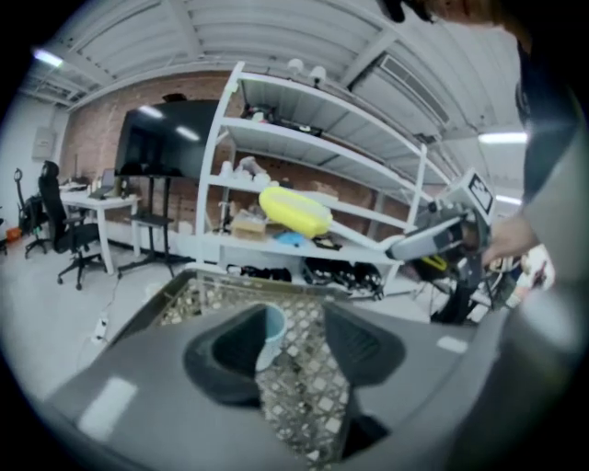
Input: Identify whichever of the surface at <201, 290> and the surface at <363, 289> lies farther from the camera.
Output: the surface at <363, 289>
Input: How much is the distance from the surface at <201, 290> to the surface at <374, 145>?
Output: about 199.7 cm
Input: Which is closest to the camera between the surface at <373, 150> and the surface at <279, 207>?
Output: the surface at <279, 207>
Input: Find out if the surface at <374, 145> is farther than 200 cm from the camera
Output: no
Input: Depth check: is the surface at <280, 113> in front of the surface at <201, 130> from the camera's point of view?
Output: no
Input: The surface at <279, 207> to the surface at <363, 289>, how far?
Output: about 159.4 cm
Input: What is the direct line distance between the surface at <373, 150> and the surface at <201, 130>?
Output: about 187.4 cm
